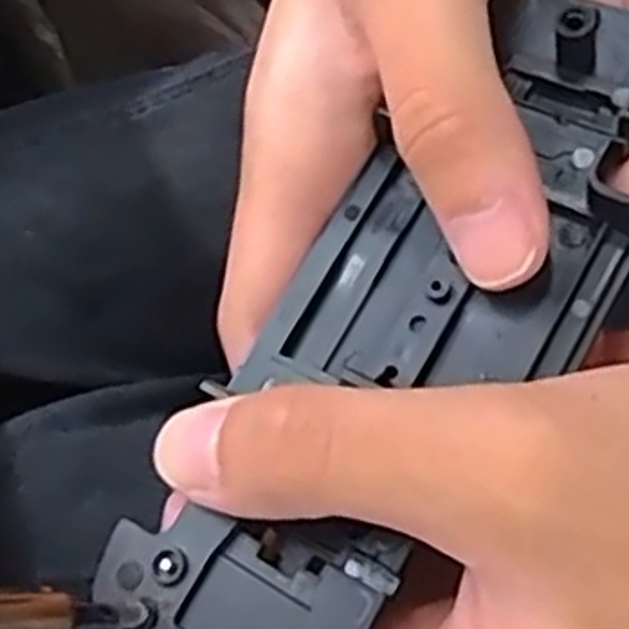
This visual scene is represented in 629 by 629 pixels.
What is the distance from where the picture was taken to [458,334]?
0.522 feet

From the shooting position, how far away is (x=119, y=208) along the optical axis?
14.45 inches

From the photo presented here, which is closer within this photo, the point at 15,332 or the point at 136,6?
the point at 15,332

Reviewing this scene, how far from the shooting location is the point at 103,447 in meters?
0.33

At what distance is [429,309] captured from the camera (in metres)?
0.16

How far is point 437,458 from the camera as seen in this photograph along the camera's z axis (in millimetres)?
127

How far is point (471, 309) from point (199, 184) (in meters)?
0.24

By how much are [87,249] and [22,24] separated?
1.760 ft

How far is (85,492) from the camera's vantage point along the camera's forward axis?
0.31m

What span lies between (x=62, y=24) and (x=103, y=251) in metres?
0.47

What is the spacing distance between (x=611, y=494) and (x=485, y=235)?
0.04 metres

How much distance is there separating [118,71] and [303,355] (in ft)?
2.31

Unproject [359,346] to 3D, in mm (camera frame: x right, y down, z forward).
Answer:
(7, 5, 164)

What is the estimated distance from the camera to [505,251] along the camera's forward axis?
15.2 centimetres

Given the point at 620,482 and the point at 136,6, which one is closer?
the point at 620,482

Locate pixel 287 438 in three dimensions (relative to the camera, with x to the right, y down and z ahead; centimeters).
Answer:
(-0.3, 1.6, 13.3)

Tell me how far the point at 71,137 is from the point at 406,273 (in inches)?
9.41

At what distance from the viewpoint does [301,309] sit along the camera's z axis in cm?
16.6

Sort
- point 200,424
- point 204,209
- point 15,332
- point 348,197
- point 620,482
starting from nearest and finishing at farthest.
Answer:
point 620,482, point 200,424, point 348,197, point 15,332, point 204,209

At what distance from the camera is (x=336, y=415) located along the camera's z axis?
13.2 centimetres

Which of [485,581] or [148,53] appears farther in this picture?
[148,53]

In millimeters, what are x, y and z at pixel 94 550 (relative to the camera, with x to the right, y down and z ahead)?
(-63, 67, 296)

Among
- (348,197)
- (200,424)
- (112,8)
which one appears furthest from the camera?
(112,8)
